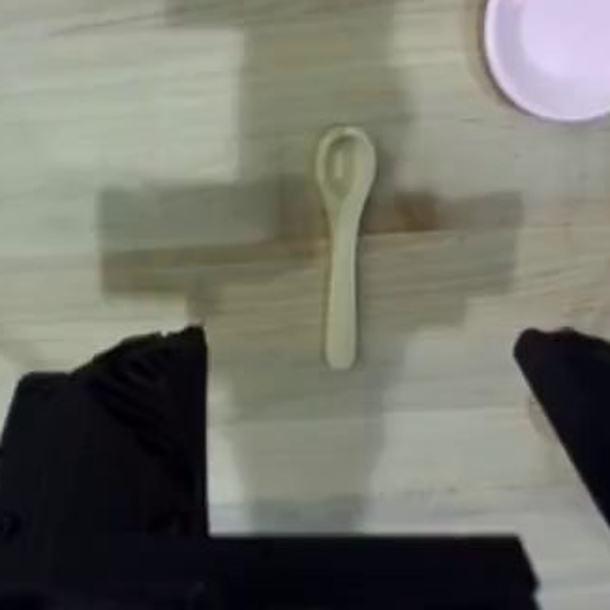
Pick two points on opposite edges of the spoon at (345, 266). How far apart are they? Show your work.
Actual span ≈ 11.1 cm
Opposite edges: (345, 126), (345, 368)
Apparent span = 368 - 126 = 242 px
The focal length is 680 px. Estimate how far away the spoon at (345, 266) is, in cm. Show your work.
Depth = focal length * actual span / apparent span = 680 * 11.1 / 242 = 31.2 cm
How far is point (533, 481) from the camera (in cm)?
35.1
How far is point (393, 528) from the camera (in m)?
0.358
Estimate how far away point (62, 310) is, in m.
0.311
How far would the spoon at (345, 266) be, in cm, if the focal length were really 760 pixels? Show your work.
Depth = focal length * actual span / apparent span = 760 * 11.1 / 242 = 34.9 cm
